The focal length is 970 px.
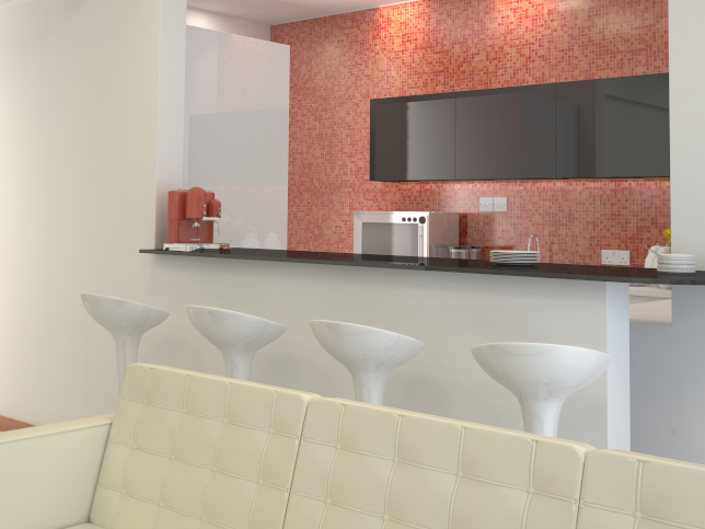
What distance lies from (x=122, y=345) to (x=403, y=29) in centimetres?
424

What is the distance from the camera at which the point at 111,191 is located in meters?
5.45

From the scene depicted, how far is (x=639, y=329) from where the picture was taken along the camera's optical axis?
13.8 feet

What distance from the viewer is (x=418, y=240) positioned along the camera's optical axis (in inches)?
289

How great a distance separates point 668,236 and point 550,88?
1322 mm

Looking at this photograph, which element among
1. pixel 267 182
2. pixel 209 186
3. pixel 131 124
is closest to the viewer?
pixel 131 124

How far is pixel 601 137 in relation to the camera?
21.5ft

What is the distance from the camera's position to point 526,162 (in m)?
6.90

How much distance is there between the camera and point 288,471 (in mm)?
2628

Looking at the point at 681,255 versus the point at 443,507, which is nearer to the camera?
the point at 443,507

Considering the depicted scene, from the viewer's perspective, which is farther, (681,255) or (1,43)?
(1,43)

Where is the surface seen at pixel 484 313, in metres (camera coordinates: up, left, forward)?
(-0.19, -0.52, 3.94)

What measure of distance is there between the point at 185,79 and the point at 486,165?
251 cm

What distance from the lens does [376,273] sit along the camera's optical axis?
427 cm

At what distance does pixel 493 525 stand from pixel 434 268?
180 cm

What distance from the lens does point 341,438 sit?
2562mm

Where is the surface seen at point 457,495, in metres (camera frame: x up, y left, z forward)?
(-0.52, -0.23, 2.32)

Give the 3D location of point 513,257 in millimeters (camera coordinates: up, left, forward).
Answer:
(33, -679, 4191)

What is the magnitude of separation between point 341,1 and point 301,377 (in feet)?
14.1

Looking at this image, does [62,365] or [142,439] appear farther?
[62,365]

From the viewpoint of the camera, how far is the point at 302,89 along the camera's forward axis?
866 centimetres

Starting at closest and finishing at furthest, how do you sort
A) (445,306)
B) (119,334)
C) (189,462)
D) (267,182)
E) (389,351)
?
1. (189,462)
2. (389,351)
3. (445,306)
4. (119,334)
5. (267,182)

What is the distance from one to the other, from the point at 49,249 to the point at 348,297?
2.37 metres
